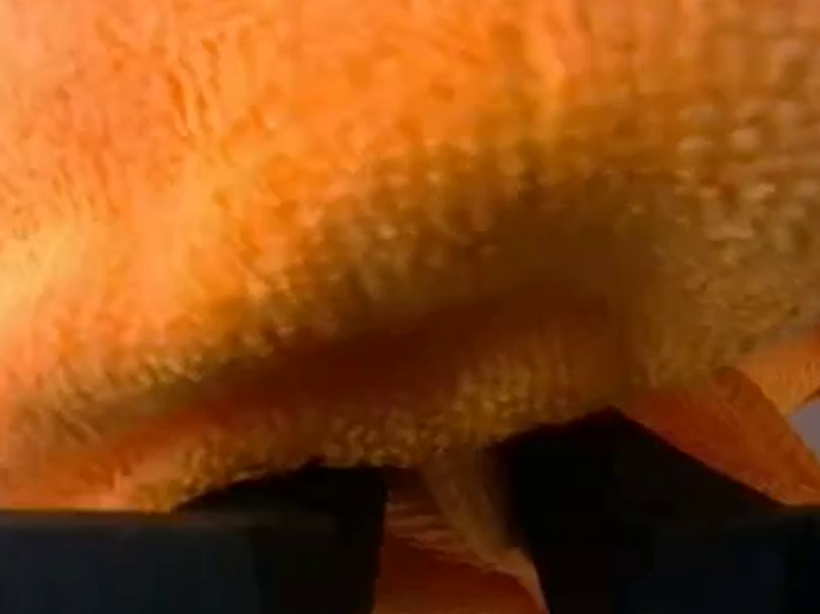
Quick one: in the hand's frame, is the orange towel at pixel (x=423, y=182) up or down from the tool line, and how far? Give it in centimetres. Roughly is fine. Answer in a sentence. In the wrist camera image, the vertical offset of the orange towel from the gripper's pointing line is 4 cm up.
